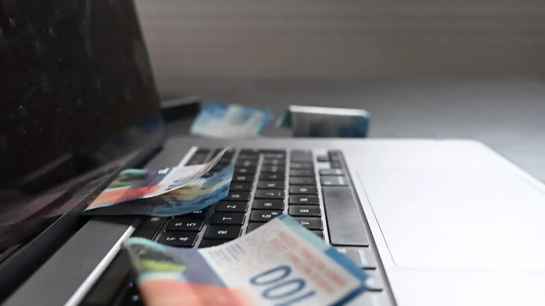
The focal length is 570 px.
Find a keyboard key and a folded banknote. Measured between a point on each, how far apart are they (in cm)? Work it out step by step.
Keyboard key: pixel (342, 217), depth ≈ 28.6 cm
Folded banknote: pixel (151, 183), depth ≈ 30.9 cm
Offset in the image plane ≈ 10.2 cm
Depth offset = 30.9 − 28.6 = 2.3 cm
Straight-line distance = √(offset in the image plane² + depth offset²) = √(10.2² + 2.3²) = 10.5 cm
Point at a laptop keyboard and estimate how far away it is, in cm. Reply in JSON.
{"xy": [271, 200], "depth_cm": 30.6}
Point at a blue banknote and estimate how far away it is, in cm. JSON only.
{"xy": [230, 121], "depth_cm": 50.5}
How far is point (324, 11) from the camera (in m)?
0.70
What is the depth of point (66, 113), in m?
0.30
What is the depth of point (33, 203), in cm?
26.4
